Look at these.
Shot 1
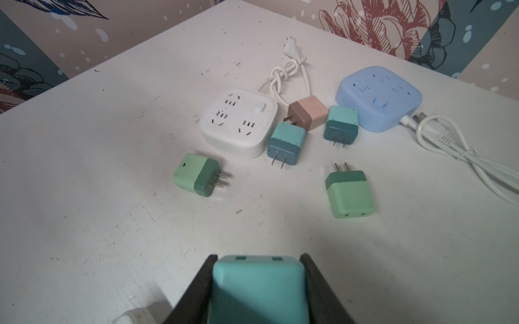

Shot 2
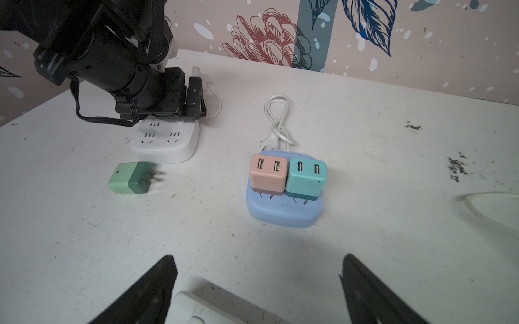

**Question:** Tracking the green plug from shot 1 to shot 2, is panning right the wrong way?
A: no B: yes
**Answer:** B

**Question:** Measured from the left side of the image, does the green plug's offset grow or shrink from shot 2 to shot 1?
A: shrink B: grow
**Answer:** B

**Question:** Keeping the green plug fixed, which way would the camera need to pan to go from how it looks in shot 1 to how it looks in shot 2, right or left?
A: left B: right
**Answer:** B

